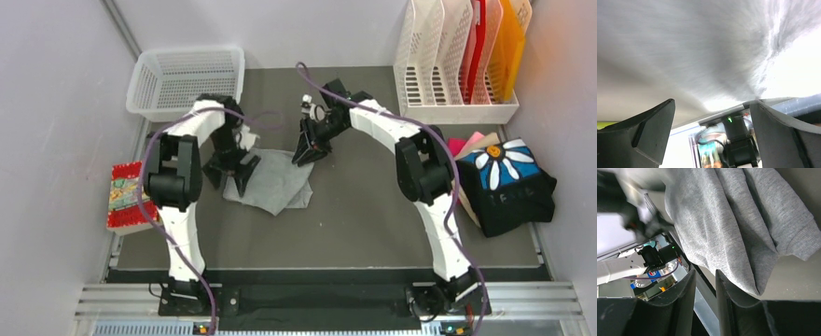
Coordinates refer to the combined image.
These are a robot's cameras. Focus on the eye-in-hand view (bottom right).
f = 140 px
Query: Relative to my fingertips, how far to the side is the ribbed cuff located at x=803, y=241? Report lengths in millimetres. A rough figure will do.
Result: Right 79 millimeters.
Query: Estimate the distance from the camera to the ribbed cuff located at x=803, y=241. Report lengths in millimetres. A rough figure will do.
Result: 108 millimeters.
